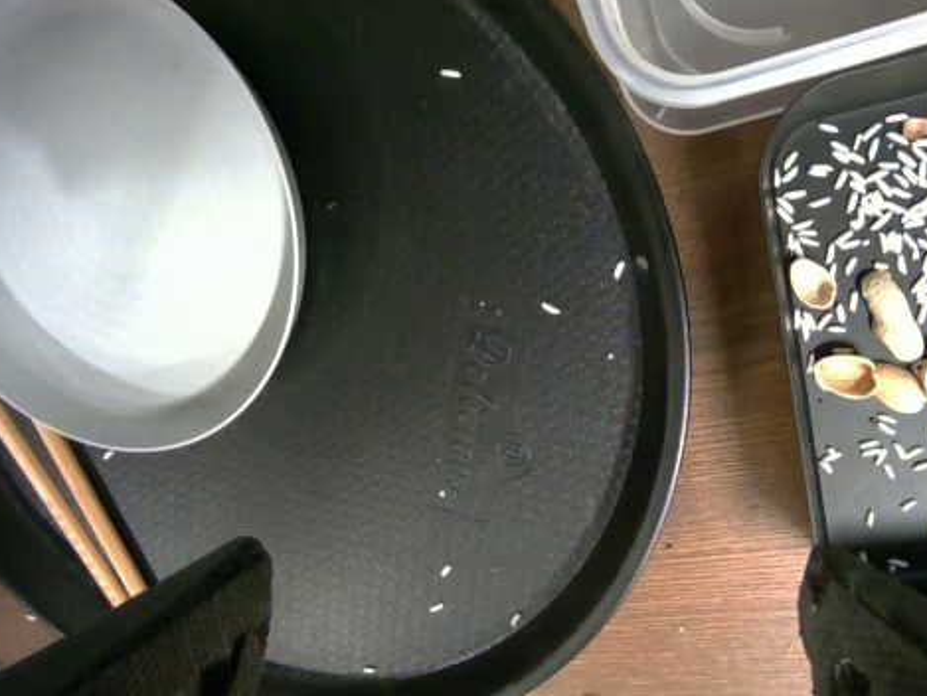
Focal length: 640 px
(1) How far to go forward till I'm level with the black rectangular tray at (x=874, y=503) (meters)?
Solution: 0.113 meters.
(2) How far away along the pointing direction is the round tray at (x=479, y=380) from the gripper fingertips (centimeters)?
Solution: Roughly 14.6 centimeters ahead of the tips.
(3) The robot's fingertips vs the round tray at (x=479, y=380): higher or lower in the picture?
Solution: In the picture, the robot's fingertips appear lower than the round tray at (x=479, y=380).
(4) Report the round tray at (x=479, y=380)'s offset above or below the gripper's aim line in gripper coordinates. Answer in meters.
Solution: The TCP, moving up or down in the gripper's frame to center on the round tray at (x=479, y=380), needs to go 0.046 meters down.
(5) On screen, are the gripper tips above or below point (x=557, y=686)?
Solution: In the picture, the gripper tips are above point (x=557, y=686).
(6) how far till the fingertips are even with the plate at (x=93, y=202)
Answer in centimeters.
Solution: Roughly 18.9 centimeters ahead of the tips.
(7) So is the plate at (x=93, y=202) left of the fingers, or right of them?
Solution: Looks like left.
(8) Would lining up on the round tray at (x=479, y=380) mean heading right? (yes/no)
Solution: no
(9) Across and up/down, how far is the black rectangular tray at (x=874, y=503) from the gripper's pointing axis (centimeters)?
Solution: You'd move 12.2 centimeters to the right and 7.8 centimeters down.
